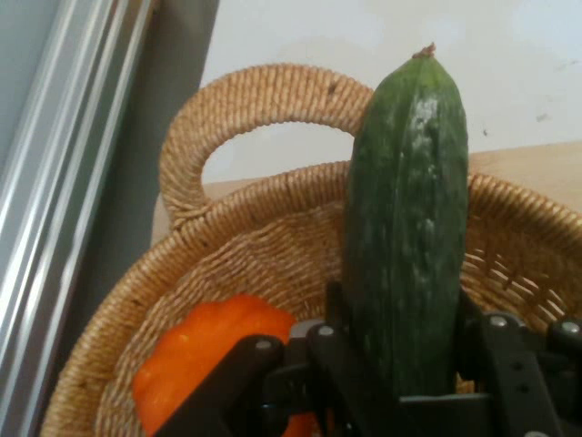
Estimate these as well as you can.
Q: Estimate the depth separation of pixel 526,299 relative to pixel 296,107.
A: Roughly 4.5 centimetres.
Q: Depth ordering question: the orange vegetable located at 209,351 in front of pixel 246,362 relative to the camera? Yes or no?
A: No.
Q: Tell me how far into the scene the basket wall located at 273,196 sits, measured from the camera.
A: The basket wall located at 273,196 sits about 23.3 centimetres away.
Q: What distance separates pixel 321,41 from the camera?
A: I'd say 36.1 centimetres.
Q: How far is pixel 296,107 away from the basket wall located at 273,196?
A: 5.1 centimetres or so.
Q: Kindly provide the distance between pixel 321,41 and the orange vegetable located at 209,351.
A: Estimated: 22.3 centimetres.
Q: For this image, determine the depth of pixel 495,112.
A: Close to 30.6 centimetres.
Q: Please compute the straight-line distance between pixel 477,127 and pixel 526,299.
A: Around 11.0 centimetres.
